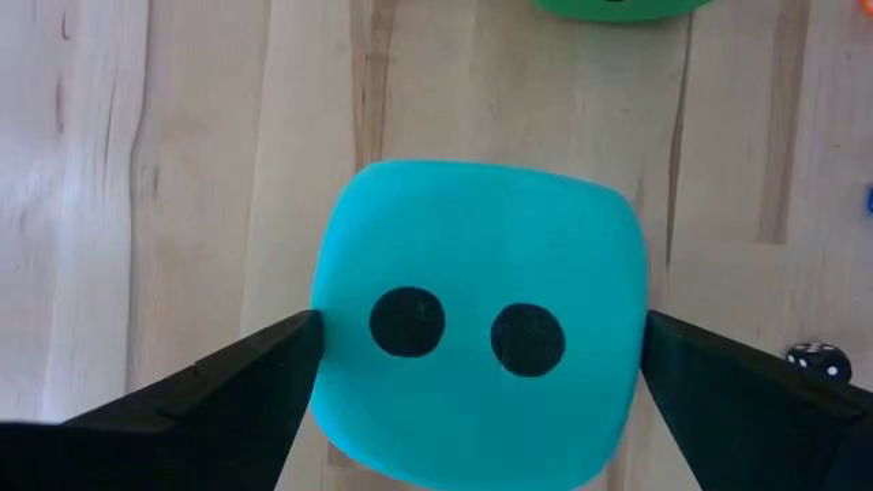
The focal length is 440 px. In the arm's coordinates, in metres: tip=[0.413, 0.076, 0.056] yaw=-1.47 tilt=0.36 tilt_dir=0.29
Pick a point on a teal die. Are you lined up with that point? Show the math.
Teal die: at (476, 321)
Going straight down, the gripper lands at: (481, 326)
Offset right in the image ~ -0.001 m
Offset up in the image ~ 0.002 m
Image right, in the arm's axes = (cos(yaw), sin(yaw)) = (cos(-1.47), sin(-1.47)) = (0.101, -0.995)
Image up, in the arm's axes = (-sin(yaw), cos(yaw)) = (0.995, 0.101)
Move = offset right * image right + offset up * image up = -0.001 * (0.101, -0.995) + 0.002 * (0.995, 0.101) = (0.002, 0.001) m
New position = tip + move = (0.413, 0.076) + (0.002, 0.001) = (0.415, 0.077) m
Length of the move = sqrt(0.002**2 + 0.001**2) = 0.002 m
Lined up (within 0.02 m)? 0.002 < 0.02, so yes
